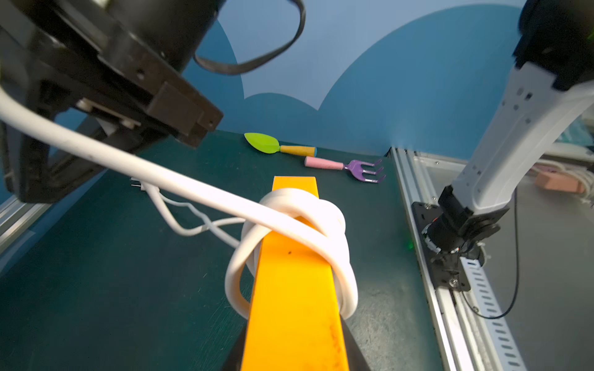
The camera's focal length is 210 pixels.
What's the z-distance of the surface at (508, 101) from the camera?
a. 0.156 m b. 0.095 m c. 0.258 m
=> c. 0.258 m
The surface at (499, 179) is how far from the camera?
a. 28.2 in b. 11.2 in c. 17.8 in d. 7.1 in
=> b. 11.2 in
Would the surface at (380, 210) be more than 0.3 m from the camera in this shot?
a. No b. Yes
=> b. Yes
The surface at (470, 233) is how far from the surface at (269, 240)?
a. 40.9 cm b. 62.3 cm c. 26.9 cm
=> a. 40.9 cm
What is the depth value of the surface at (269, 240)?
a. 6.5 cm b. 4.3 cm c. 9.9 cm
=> c. 9.9 cm
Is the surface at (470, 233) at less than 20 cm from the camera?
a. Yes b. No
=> b. No
